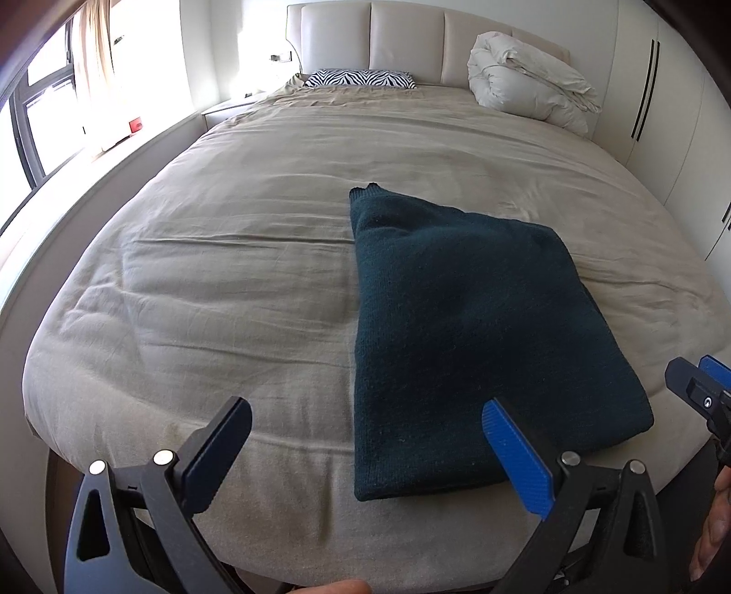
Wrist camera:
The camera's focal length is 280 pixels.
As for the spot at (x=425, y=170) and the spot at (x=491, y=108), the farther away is the spot at (x=491, y=108).
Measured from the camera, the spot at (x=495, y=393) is 161 mm away.
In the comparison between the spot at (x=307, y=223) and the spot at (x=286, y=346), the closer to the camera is the spot at (x=286, y=346).
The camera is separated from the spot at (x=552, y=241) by 253 mm.
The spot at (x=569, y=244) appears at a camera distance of 312 mm.
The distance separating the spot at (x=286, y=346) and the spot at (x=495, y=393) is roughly 156 mm.
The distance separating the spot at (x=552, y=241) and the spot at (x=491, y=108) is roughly 1174 mm.
